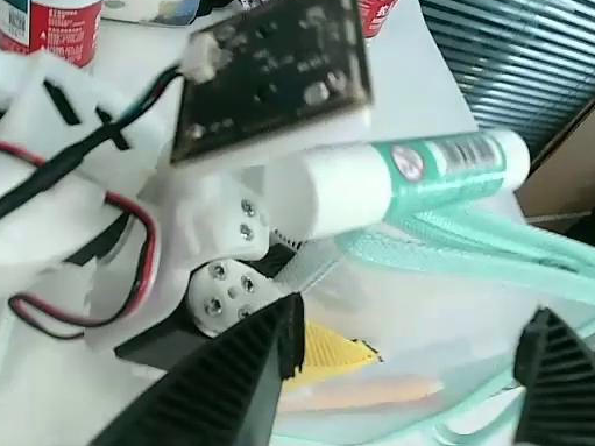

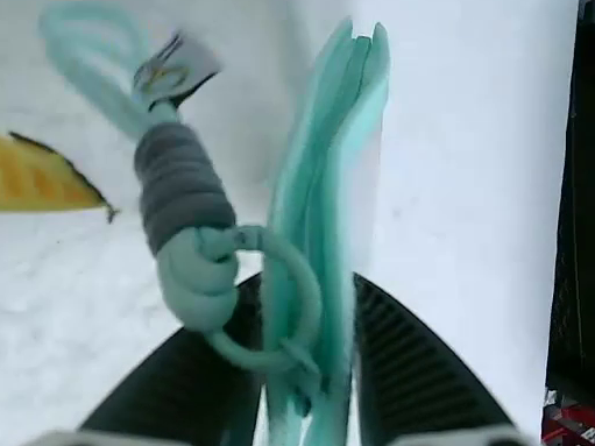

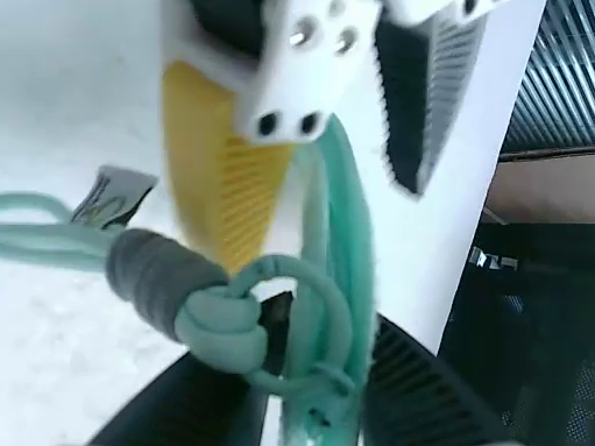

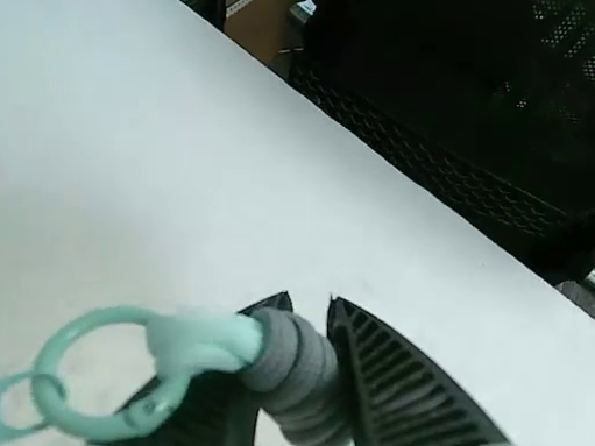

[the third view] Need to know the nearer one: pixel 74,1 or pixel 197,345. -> Pixel 197,345.
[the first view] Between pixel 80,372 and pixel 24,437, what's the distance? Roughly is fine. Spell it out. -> Forty millimetres.
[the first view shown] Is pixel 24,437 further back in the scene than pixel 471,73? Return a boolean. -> False
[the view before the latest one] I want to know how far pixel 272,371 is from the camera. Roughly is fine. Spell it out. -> One hundred twelve millimetres.
